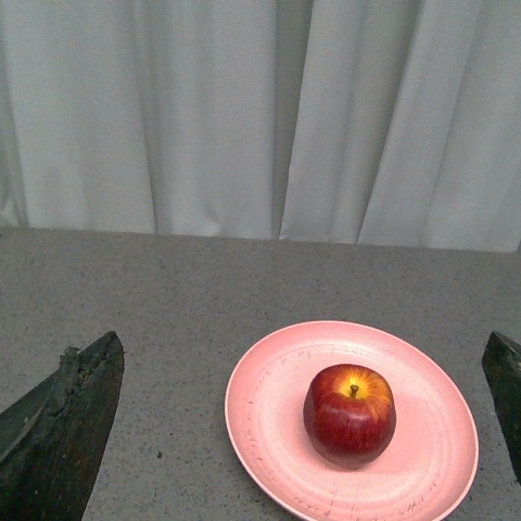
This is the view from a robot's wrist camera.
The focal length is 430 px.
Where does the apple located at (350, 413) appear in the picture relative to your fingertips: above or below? Below.
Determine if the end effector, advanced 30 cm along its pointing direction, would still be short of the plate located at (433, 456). No.
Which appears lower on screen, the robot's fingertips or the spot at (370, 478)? The spot at (370, 478).
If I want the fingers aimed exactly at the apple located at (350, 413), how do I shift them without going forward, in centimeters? right: 6, then down: 20
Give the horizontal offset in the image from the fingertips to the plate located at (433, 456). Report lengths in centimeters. right: 15
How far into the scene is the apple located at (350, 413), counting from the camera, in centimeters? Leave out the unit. 34
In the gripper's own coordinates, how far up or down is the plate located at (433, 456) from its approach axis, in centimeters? down: 27
